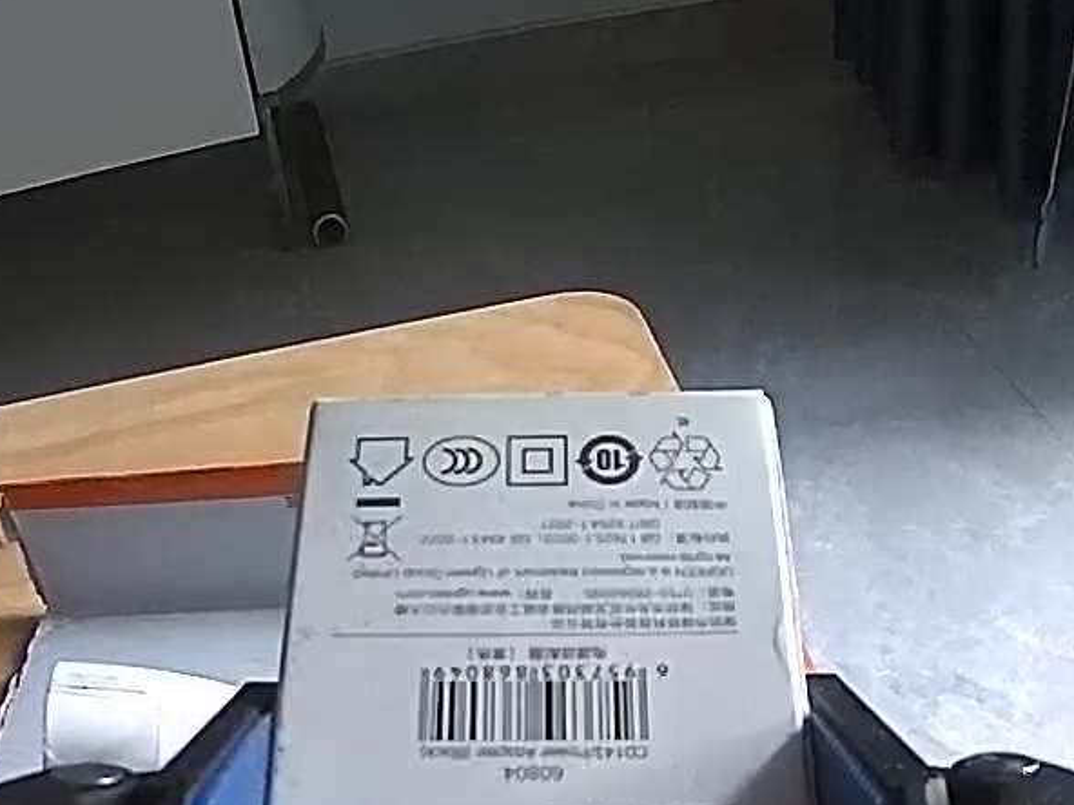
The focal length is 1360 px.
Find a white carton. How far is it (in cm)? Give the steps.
Pixel: (539, 756)
Opposite edges: (277, 724), (801, 711)
Size in pixels = sqrt((801 - 277)^2 + (724 - 711)^2) = 524 px
Actual size ≈ 5.0 cm
Depth = focal length * actual size / size in pixels = 1360 * 5.0 / 524 = 13.0 cm
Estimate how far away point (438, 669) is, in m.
0.129
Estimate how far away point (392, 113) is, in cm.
171.5
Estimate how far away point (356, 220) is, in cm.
149.1
